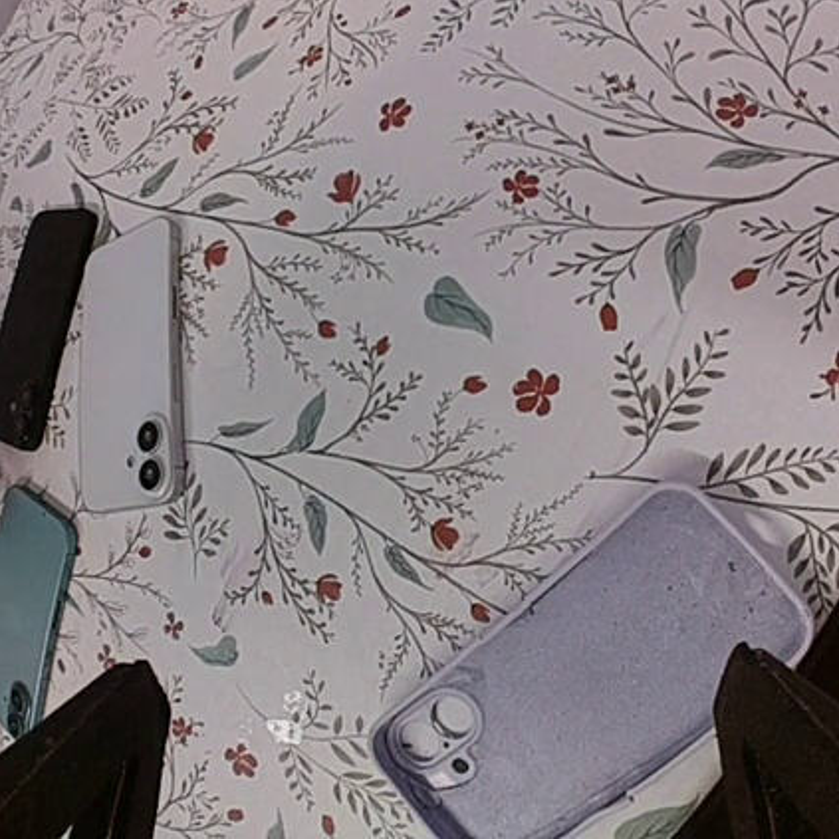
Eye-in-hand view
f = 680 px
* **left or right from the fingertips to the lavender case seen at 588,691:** Right
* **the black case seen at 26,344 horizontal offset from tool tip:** Left by 24.0 centimeters
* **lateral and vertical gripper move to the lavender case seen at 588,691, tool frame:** Right by 5.2 centimeters, down by 10.0 centimeters
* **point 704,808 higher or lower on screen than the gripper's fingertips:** Lower
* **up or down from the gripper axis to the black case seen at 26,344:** Down
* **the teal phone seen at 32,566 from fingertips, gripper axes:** Left by 21.9 centimeters, down by 15.2 centimeters, forward by 17.8 centimeters
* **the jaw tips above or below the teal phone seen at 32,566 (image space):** Below
